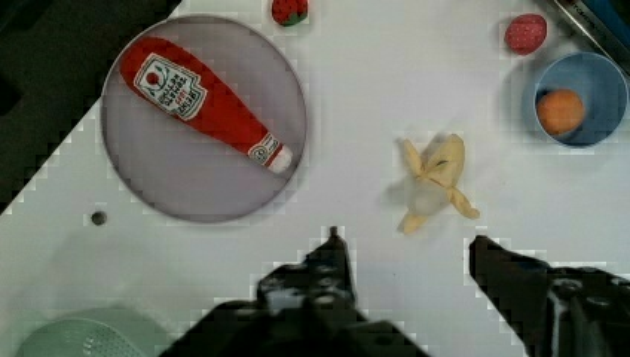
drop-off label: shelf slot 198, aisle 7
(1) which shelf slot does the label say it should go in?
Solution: it should go in shelf slot 198.
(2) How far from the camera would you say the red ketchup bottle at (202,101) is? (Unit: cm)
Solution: 49.3
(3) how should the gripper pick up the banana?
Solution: grip it gently around the middle so the peel flaps don't get caught or bent.
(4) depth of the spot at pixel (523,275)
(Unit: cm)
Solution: 13.8
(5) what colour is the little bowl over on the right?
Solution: the little bowl is blue.
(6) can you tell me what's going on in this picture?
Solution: it's a view down at a white table with a ketchup bottle on a round plate, a peeled banana, a strawberry, another red berry-like item, a bowl with an orange item in it, and dark gripper fingers at the bottom.
